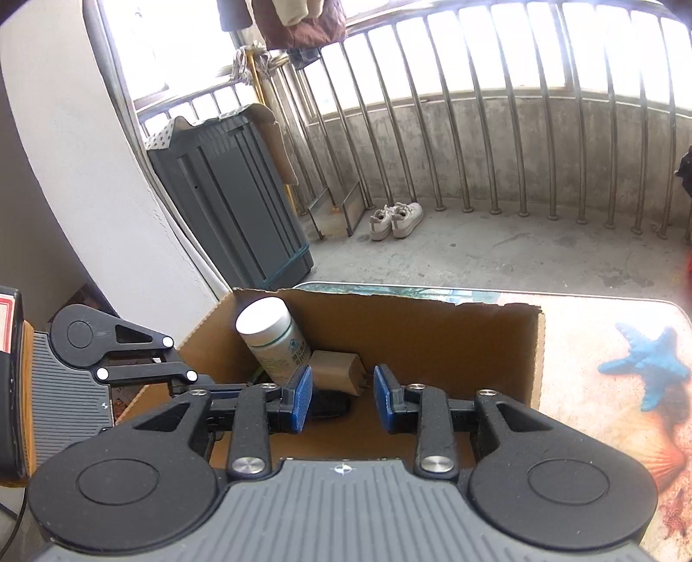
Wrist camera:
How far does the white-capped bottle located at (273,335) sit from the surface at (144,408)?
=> 143 millimeters
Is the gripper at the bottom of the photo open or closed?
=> The gripper is open.
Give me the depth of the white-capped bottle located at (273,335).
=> 271 millimeters
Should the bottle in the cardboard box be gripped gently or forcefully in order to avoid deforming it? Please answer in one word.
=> Gently
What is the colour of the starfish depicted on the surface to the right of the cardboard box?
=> The depicted starfish is blue.
